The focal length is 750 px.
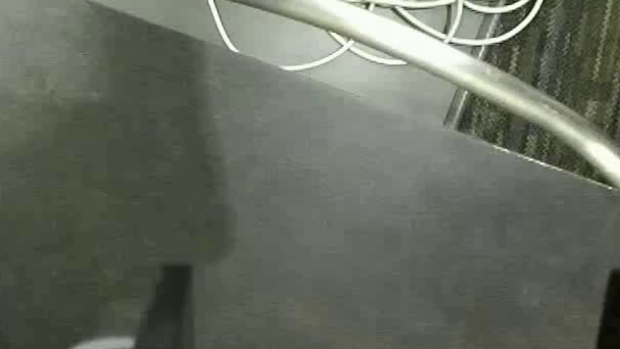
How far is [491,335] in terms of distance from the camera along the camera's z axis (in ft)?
1.614

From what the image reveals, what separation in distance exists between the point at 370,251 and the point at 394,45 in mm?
158

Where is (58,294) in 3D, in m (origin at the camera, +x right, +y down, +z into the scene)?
(-0.156, 0.074, 0.452)

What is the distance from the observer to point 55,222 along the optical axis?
445 mm

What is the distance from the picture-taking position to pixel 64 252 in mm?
449

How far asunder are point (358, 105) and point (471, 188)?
89 millimetres

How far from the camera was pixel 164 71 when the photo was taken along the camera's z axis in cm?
44.1

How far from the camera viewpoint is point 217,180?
1.491ft

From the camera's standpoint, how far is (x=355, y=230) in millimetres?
470

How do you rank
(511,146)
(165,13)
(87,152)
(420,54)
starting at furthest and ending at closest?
(511,146) → (165,13) → (420,54) → (87,152)

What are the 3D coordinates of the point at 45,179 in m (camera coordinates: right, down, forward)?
(-0.159, 0.003, 0.440)

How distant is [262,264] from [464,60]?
21.3 centimetres

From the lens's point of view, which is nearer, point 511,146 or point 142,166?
point 142,166

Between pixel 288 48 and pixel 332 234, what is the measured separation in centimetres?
86.5

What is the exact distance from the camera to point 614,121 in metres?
1.403

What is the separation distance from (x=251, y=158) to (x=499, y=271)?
0.176 metres

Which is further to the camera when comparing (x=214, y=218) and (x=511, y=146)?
(x=511, y=146)

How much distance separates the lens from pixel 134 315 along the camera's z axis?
0.460 meters

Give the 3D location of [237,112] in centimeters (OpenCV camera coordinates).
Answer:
(-4.4, -3.7, 45.0)

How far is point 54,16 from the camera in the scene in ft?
1.406

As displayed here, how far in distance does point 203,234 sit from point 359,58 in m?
0.907

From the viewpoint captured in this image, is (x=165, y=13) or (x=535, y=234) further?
(x=165, y=13)

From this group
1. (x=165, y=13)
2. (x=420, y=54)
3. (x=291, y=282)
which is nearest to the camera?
(x=291, y=282)
